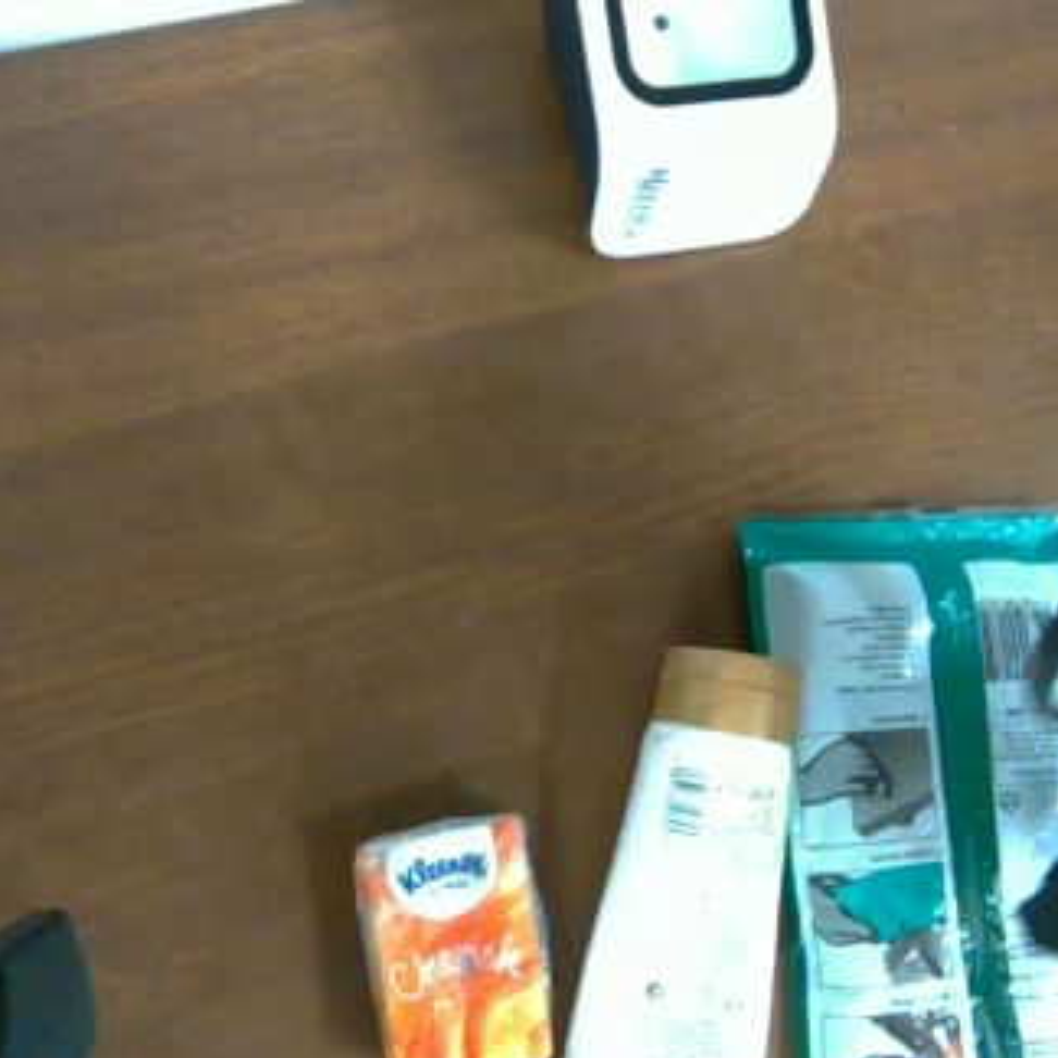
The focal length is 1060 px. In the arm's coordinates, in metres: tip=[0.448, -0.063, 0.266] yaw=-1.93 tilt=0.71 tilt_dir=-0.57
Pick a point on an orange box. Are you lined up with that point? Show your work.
Orange box: at (445, 893)
Spot straight below the gripper: (476, 876)
Offset right in the picture ≈ -0.010 m
Offset up in the picture ≈ -0.005 m
Picture right, in the arm's axes = (cos(yaw), sin(yaw)) = (cos(-1.93), sin(-1.93)) = (-0.352, -0.936)
Picture up, in the arm's axes = (-sin(yaw), cos(yaw)) = (0.936, -0.352)
Move = offset right × picture right + offset up × picture up = -0.010 × (-0.352, -0.936) + (-0.005) × (0.936, -0.352) = (-0.001, 0.011) m
Target = tip + move = (0.448, -0.063) + (-0.001, 0.011) = (0.447, -0.052) m
Distance to move = √((-0.001)² + 0.011²) = 0.011 m
Lined up (within 0.02 m)? 0.011 < 0.02, so yes
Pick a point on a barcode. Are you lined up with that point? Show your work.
Barcode: at (1013, 618)
Spot straight below the gripper: (476, 876)
Offset right in the picture ≈ 0.197 m
Offset up in the picture ≈ 0.094 m
Picture right, in the arm's axes = (cos(yaw), sin(yaw)) = (cos(-1.93), sin(-1.93)) = (-0.352, -0.936)
Picture up, in the arm's axes = (-sin(yaw), cos(yaw)) = (0.936, -0.352)
Move = offset right × picture right + offset up × picture up = 0.197 × (-0.352, -0.936) + 0.094 × (0.936, -0.352) = (0.019, -0.217) m
Target = tip + move = (0.448, -0.063) + (0.019, -0.217) = (0.467, -0.280) m
Distance to move = √(0.019² + (-0.217)²) = 0.218 m
Lined up (within 0.02 m)? 0.218 ≥ 0.02, so no
